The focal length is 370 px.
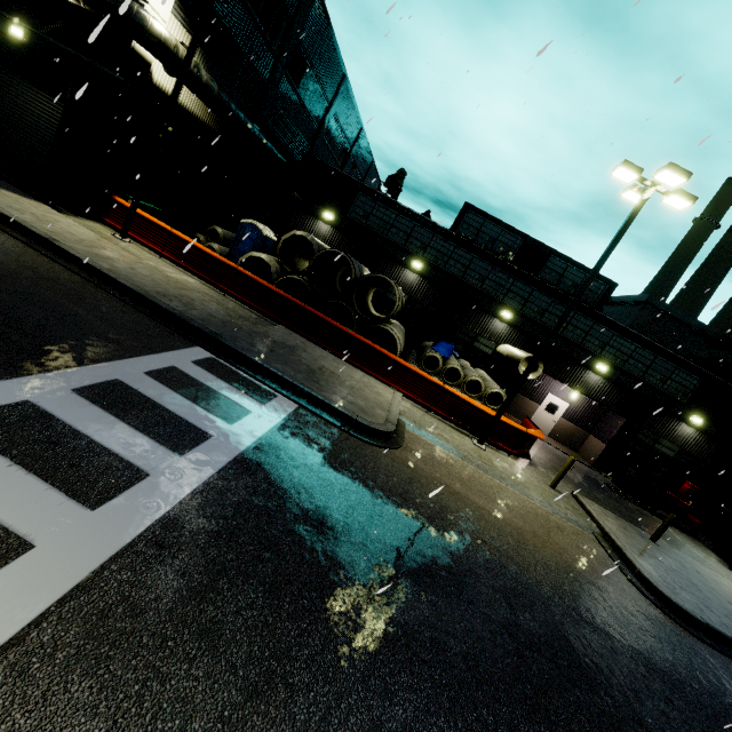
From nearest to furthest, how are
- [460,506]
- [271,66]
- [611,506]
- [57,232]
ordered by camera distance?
[460,506] → [57,232] → [611,506] → [271,66]

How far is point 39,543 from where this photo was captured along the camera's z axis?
3.23 meters

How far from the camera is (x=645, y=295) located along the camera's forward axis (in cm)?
3828

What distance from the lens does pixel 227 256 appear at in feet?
63.3

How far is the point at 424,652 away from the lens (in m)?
4.25

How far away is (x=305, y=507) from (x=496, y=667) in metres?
3.18

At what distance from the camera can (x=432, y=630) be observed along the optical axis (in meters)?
4.61

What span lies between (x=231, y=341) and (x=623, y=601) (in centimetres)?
1105

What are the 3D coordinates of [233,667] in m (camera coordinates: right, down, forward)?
(-1.13, 2.58, 3.13)

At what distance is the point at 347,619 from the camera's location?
4125 millimetres

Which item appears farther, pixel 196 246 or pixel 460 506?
pixel 196 246

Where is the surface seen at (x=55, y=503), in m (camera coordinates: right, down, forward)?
(-3.08, 1.37, 3.63)

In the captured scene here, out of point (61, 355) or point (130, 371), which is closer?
point (61, 355)

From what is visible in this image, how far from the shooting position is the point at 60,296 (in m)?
7.60

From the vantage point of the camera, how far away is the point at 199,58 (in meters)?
15.4

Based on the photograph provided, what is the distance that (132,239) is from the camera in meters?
14.5

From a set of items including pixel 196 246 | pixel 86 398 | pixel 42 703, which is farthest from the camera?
pixel 196 246

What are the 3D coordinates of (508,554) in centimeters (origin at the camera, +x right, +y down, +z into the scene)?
(287, 380, 739)

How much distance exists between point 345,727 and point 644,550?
12.4 m

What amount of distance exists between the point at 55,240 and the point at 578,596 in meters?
14.9

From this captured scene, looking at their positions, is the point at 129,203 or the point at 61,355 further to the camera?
the point at 129,203

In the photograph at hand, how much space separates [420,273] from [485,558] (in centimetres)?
1740

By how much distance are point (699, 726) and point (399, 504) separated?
5.43 metres
